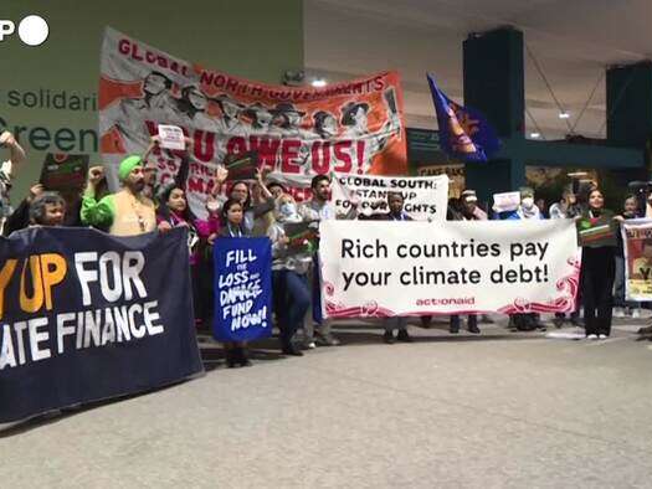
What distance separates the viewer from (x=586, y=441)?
3890 millimetres

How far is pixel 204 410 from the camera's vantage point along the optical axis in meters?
4.81

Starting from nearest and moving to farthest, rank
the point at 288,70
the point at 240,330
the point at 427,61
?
the point at 240,330, the point at 288,70, the point at 427,61

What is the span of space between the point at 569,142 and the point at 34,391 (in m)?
14.8

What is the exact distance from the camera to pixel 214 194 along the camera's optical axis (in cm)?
792

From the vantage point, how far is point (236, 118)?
322 inches

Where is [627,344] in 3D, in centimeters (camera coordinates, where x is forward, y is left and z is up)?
(707, -291, -96)

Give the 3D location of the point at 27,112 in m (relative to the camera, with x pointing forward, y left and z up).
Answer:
(8.54, 3.32, 1.48)

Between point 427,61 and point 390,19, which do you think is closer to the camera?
point 390,19

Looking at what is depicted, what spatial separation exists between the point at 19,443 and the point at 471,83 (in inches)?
466

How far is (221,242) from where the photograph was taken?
623 cm

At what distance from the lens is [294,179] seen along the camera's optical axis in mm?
8467

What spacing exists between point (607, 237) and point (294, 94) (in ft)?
12.2

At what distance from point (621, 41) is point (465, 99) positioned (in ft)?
11.1

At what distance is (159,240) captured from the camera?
5742mm

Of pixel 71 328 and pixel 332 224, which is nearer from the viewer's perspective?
pixel 71 328

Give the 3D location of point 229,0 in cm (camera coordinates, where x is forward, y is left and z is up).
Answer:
(1013, 130, 328)

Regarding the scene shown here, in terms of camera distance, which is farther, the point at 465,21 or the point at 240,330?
the point at 465,21

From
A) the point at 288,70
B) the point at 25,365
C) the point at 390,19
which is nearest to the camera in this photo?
the point at 25,365

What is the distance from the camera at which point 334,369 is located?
6.09 metres

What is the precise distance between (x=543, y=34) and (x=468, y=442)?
11.7 metres

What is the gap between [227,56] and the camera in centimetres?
1010

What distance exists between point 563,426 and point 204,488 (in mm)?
2061
